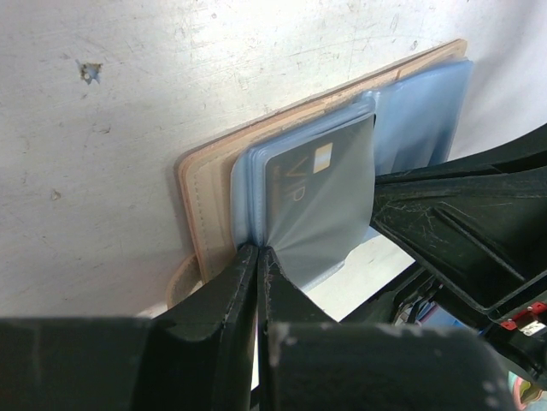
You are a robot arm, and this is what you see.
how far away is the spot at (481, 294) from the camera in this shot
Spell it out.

seventeen centimetres

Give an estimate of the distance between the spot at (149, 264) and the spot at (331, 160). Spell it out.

eight centimetres

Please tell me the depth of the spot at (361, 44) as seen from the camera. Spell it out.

fourteen centimetres

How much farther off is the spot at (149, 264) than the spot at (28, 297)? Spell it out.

two centimetres

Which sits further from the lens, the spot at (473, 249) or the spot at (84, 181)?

the spot at (473, 249)

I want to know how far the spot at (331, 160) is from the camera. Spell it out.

fifteen centimetres

